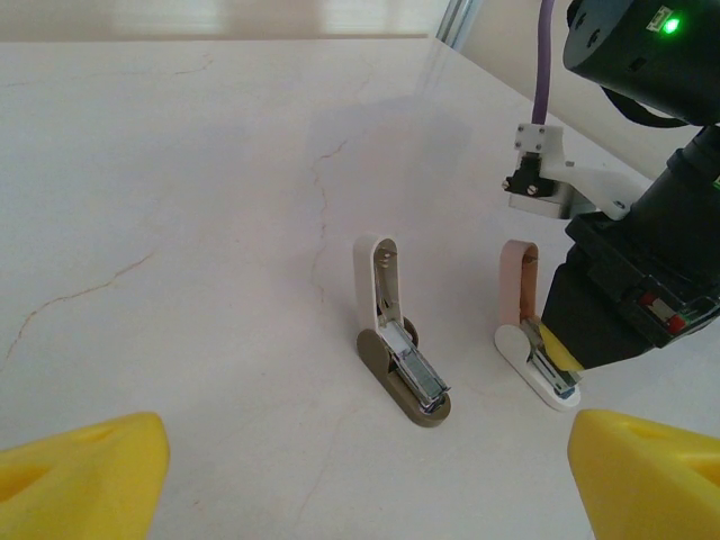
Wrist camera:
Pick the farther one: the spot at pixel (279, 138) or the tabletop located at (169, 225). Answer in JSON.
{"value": "spot at pixel (279, 138)"}
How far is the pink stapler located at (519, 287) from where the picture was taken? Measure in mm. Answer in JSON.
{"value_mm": 279}
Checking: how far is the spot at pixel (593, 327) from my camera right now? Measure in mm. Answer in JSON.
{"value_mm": 229}
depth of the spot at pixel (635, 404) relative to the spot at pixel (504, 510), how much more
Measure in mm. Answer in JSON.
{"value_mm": 80}
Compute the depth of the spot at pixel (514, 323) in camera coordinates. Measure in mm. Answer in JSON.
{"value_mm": 290}
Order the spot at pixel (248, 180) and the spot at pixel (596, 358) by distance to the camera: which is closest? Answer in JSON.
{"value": "spot at pixel (596, 358)"}
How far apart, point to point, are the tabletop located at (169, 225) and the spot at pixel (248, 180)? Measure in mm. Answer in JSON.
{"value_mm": 80}
